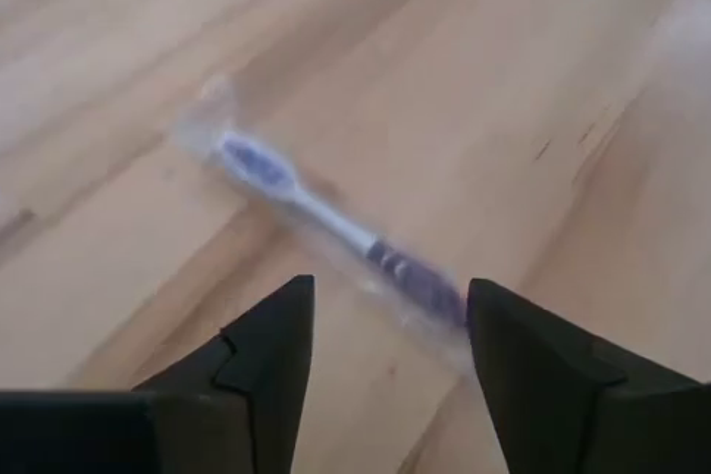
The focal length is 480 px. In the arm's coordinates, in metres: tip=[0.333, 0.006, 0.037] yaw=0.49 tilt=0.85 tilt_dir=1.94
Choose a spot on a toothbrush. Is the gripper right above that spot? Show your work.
Toothbrush: pixel (256, 165)
Spot straight below the gripper: (358, 346)
Gap right in the picture ≈ -0.038 m
Gap up in the picture ≈ 0.065 m
Picture right, in the arm's axes = (cos(yaw), sin(yaw)) = (cos(0.49), sin(0.49)) = (0.882, 0.471)
Picture up, in the arm's axes = (-sin(yaw), cos(yaw)) = (-0.471, 0.882)
Move = gap right · picture right + gap up · picture up = -0.038 · (0.882, 0.471) + 0.065 · (-0.471, 0.882) = (-0.064, 0.039) m
New position = tip + move = (0.333, 0.006) + (-0.064, 0.039) = (0.269, 0.045) m
Length of the move = √((-0.064)² + 0.039²) = 0.075 m
Lined up (within 0.02 m)? 0.075 ≥ 0.02, so no
